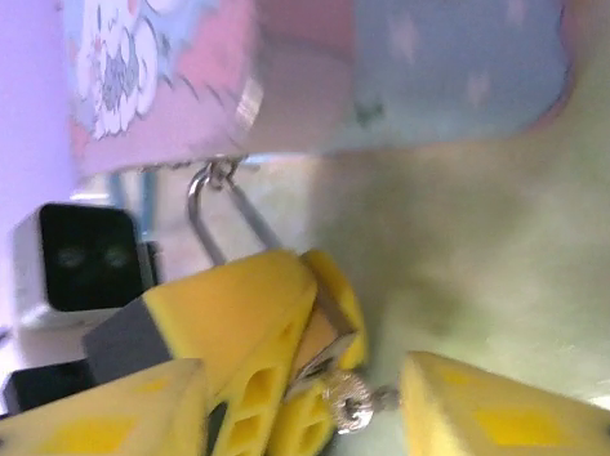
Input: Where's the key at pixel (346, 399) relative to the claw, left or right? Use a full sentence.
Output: In this image, the key at pixel (346, 399) sits on the gripper's right.
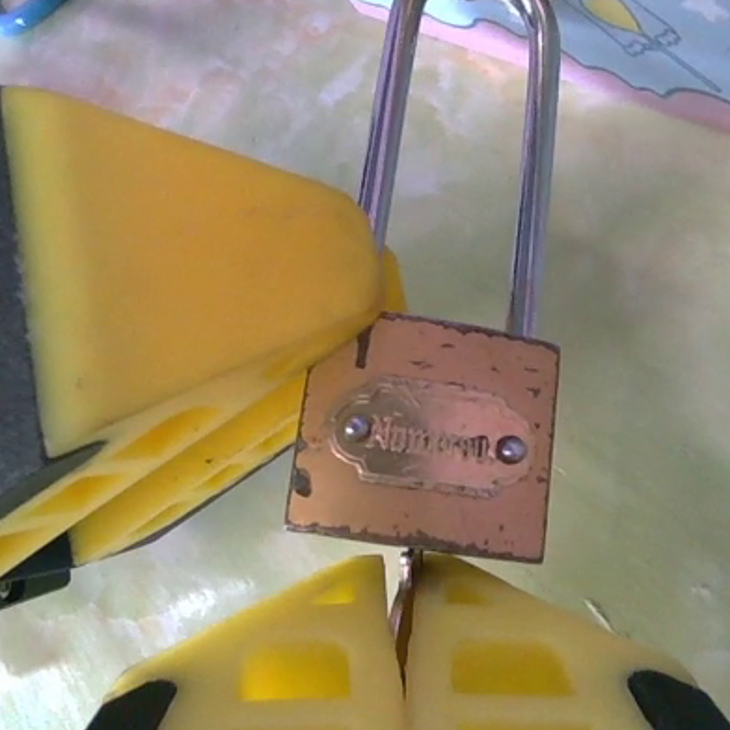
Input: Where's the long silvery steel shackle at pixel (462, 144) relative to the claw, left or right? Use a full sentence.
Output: In this image, the long silvery steel shackle at pixel (462, 144) sits on the gripper's right.
